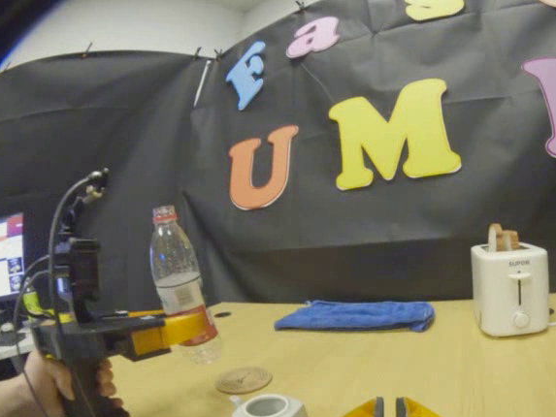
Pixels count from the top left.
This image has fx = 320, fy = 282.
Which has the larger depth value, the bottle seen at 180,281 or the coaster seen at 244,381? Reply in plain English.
The coaster is the farther one.
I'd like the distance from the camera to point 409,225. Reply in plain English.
It's roughly 69 centimetres from the lens.
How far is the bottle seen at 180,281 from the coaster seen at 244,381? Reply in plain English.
Close to 22 centimetres.
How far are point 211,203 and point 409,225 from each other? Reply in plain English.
It comes to 80 centimetres.
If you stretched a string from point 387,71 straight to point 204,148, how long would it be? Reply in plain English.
Roughly 87 centimetres in a straight line.
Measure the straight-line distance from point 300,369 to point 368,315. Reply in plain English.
Around 24 centimetres, point to point.
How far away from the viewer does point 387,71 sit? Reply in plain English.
Point 387,71 sits about 80 centimetres away.
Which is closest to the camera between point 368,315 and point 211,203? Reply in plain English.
Point 368,315, by the look of it.
